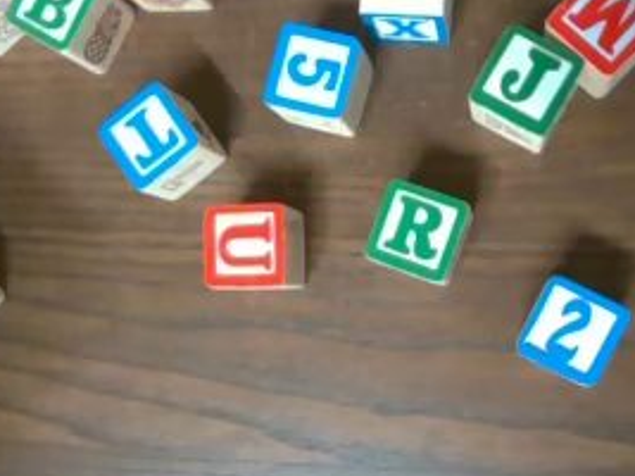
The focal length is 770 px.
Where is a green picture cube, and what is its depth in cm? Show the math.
Pixel: (417, 239)
Endpoints: (376, 218), (460, 245)
Apparent span = sqrt((460 - 376)^2 + (245 - 218)^2) = 88 px
Real span: about 3.1 cm
Distance = focal length * real span / apparent span = 770 * 3.1 / 88 = 27.1 cm
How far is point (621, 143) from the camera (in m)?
0.287
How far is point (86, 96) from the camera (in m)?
0.321
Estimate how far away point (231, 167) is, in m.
0.312
